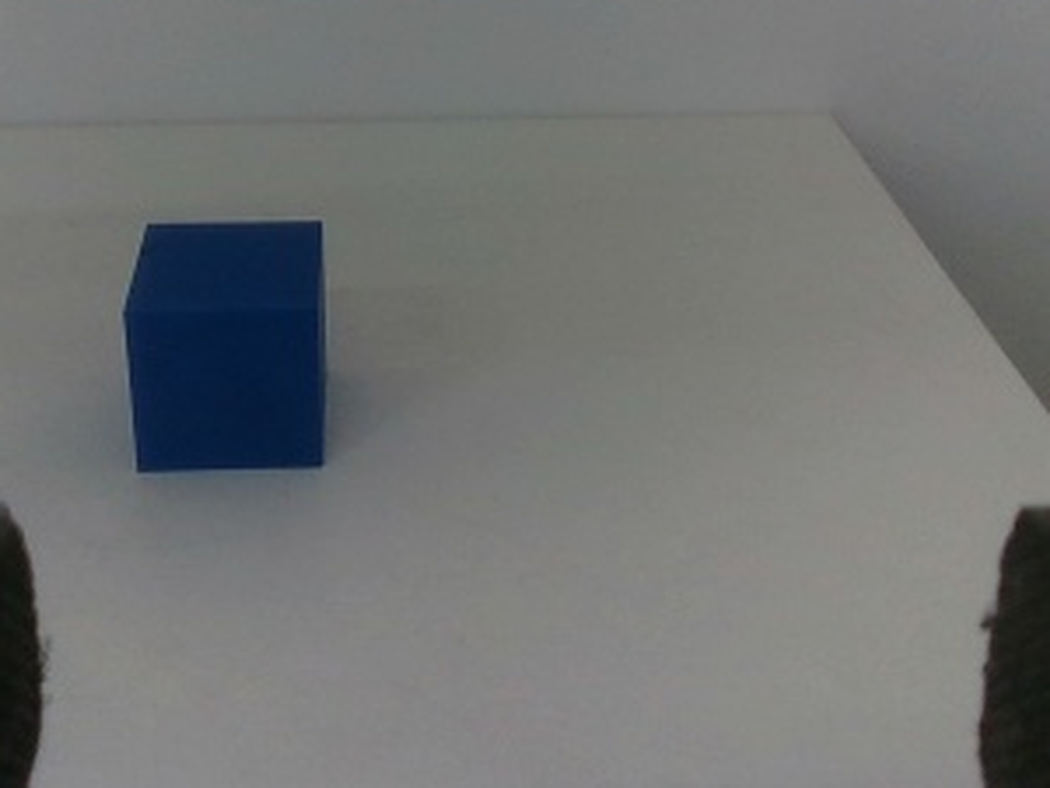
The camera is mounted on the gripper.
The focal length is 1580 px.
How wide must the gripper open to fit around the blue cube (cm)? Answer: 5.0
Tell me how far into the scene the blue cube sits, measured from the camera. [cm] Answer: 40.7
